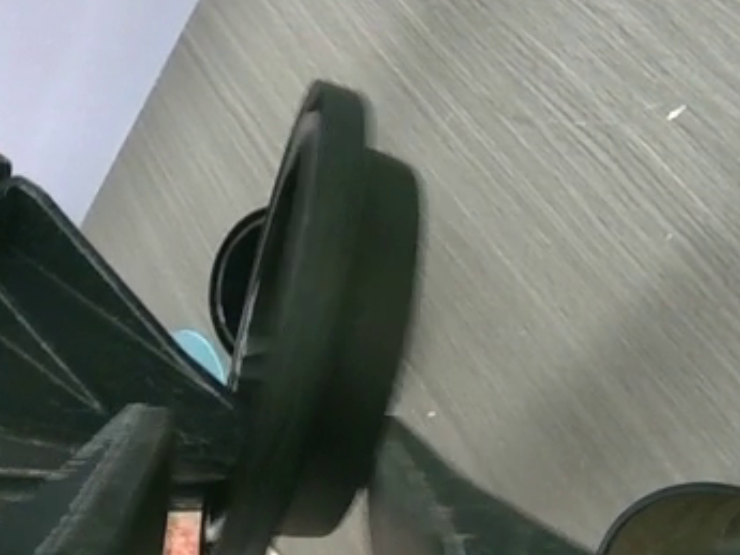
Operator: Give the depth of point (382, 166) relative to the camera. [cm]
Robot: 14.6 centimetres, roughly.
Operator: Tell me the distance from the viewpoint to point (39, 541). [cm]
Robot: Around 8.3 centimetres.
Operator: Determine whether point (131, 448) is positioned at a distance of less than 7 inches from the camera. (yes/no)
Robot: Yes
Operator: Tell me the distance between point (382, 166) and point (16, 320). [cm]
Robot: Best guess: 7.6 centimetres.
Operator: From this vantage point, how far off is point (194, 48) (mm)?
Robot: 643 millimetres from the camera.
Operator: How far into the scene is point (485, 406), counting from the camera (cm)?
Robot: Its depth is about 44.4 centimetres.
